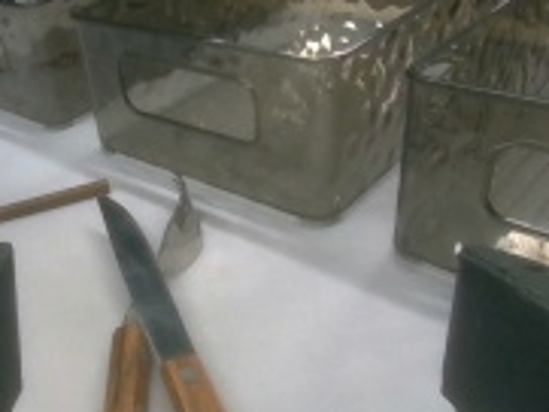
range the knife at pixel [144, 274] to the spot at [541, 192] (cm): 16.7
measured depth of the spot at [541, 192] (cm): 29.2
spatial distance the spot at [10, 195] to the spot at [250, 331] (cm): 16.2
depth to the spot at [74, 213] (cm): 31.3
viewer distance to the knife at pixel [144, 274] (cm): 24.8
